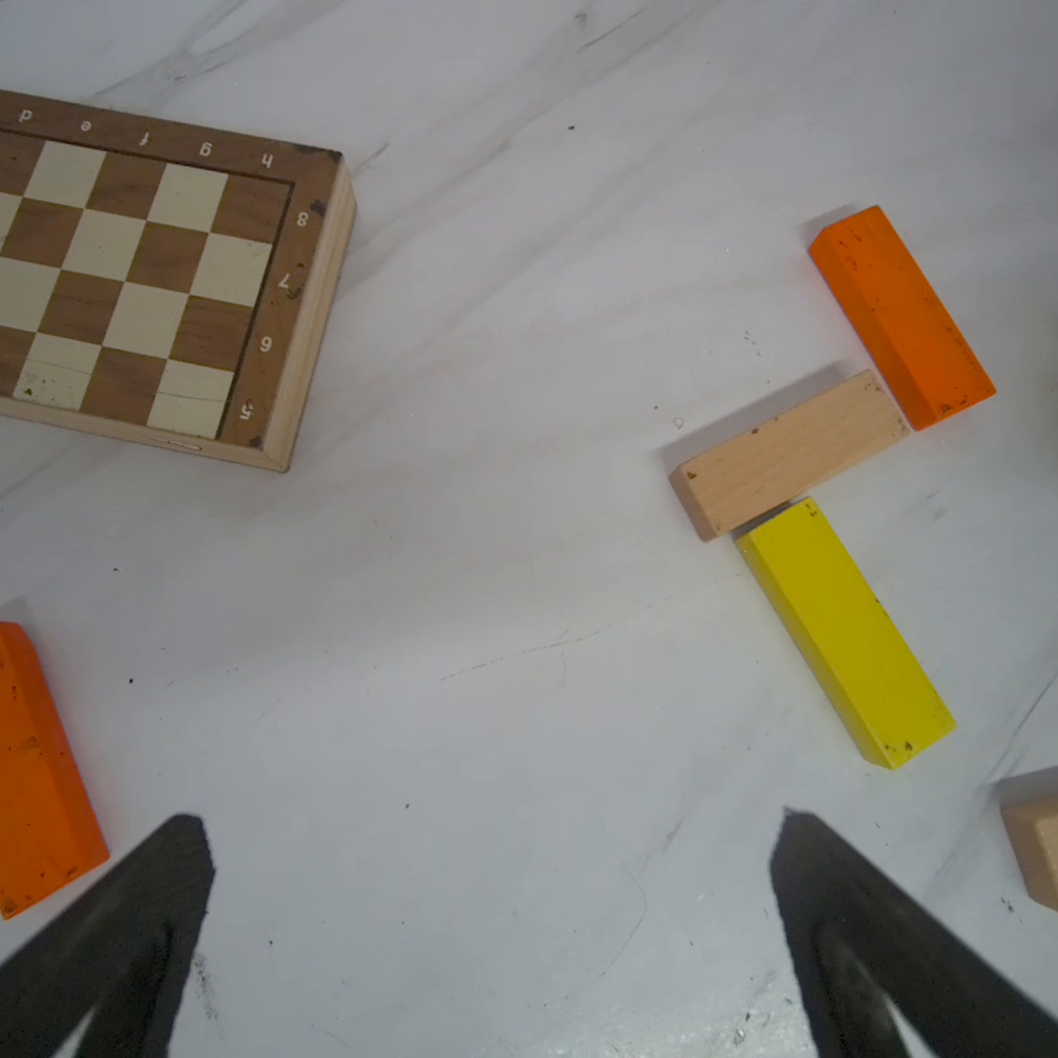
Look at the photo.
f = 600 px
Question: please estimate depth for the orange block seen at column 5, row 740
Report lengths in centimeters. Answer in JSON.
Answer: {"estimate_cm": 20.4}

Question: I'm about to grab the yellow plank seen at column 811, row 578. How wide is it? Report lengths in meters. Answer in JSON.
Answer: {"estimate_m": 0.032}

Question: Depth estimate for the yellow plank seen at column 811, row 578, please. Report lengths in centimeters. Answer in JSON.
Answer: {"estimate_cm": 21.8}

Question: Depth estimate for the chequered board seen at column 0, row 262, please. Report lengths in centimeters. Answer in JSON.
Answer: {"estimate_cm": 22.6}

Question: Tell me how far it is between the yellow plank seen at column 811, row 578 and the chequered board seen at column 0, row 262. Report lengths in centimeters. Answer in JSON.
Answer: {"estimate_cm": 32.5}

